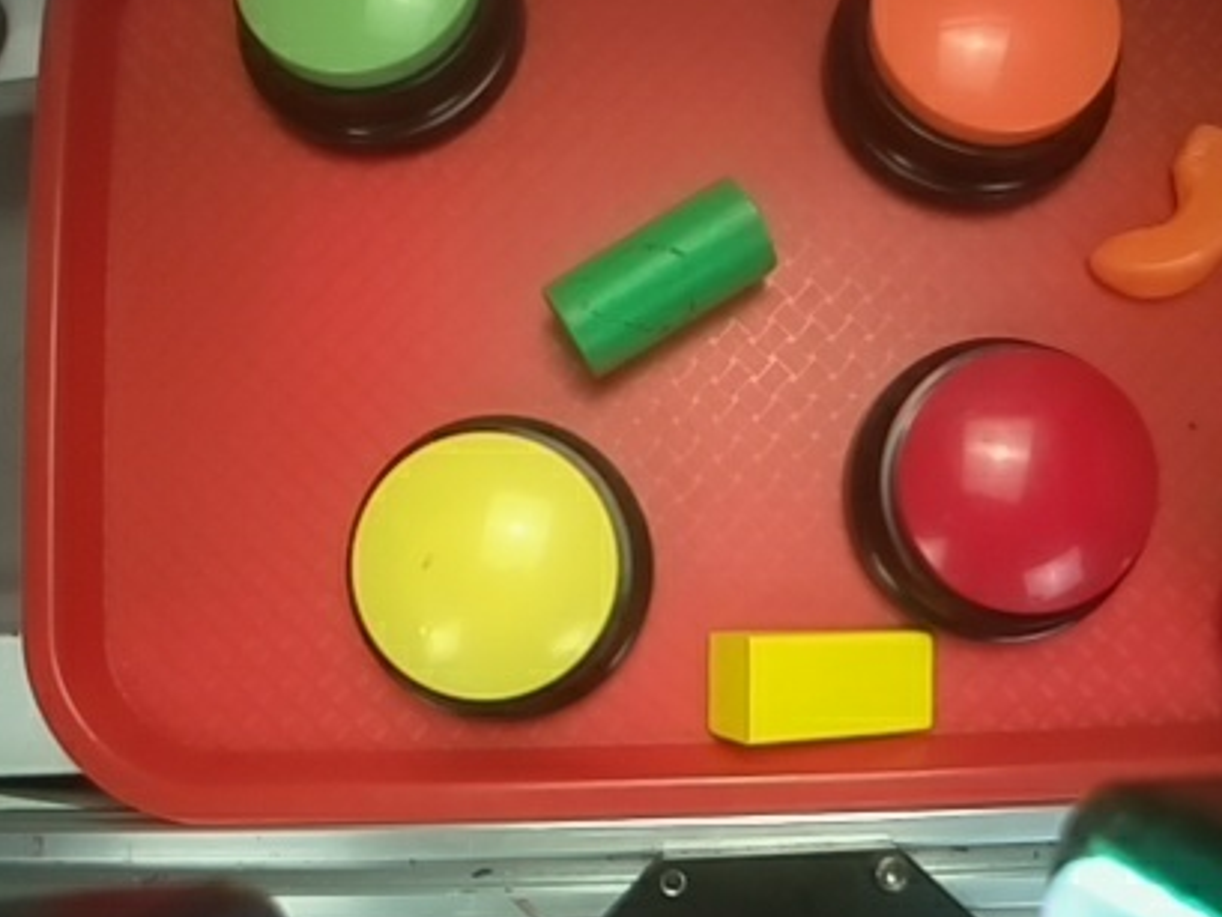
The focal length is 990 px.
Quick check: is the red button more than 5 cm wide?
Yes.
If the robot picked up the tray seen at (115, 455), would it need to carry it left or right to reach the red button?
Right.
